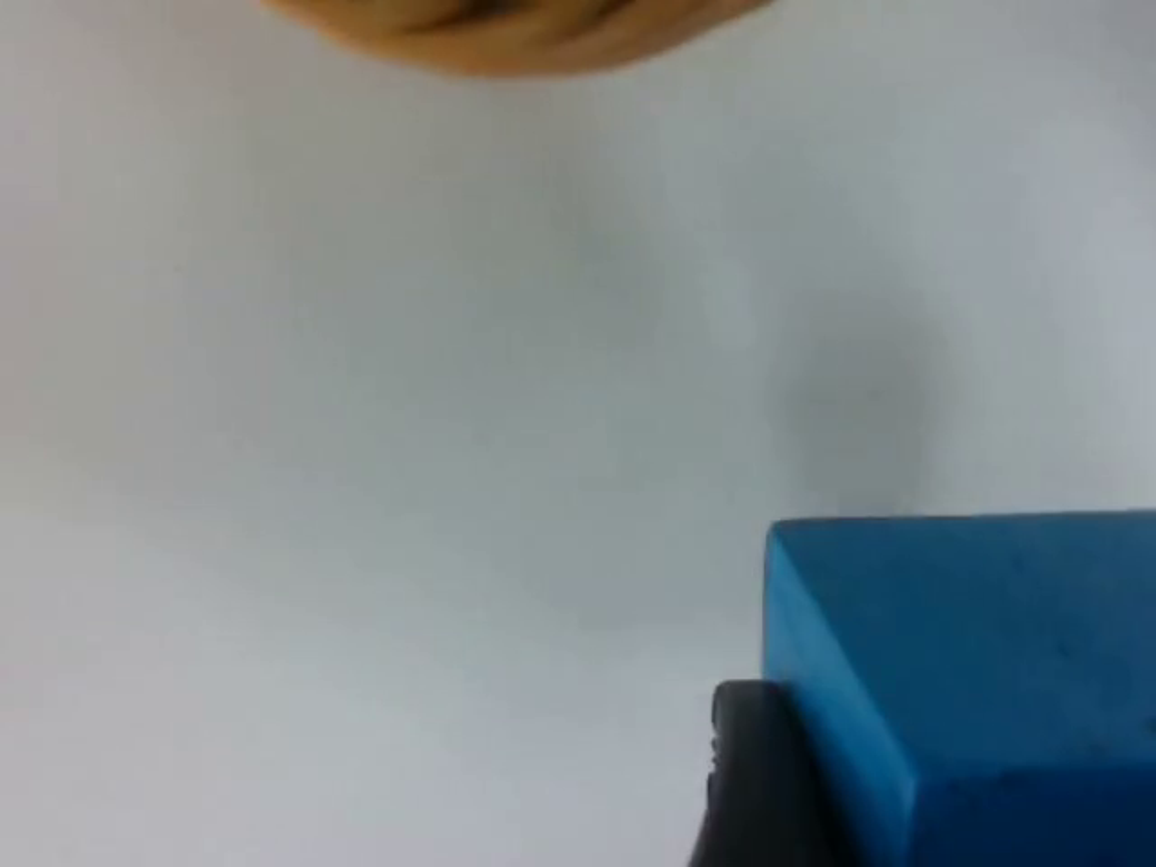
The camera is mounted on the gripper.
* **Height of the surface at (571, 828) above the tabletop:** 0.000 metres
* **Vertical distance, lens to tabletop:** 0.153 metres
